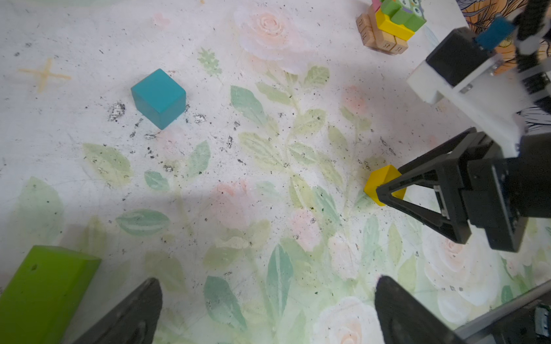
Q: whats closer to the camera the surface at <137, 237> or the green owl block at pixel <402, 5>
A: The surface at <137, 237>.
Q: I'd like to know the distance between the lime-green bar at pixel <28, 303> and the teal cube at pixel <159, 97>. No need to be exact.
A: 14 cm.
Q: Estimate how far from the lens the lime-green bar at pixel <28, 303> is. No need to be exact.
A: 12 cm.
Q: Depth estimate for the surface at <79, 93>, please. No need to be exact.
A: 18 cm.
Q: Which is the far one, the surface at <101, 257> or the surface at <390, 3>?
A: The surface at <390, 3>.
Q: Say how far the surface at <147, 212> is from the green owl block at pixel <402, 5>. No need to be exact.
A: 41 cm.
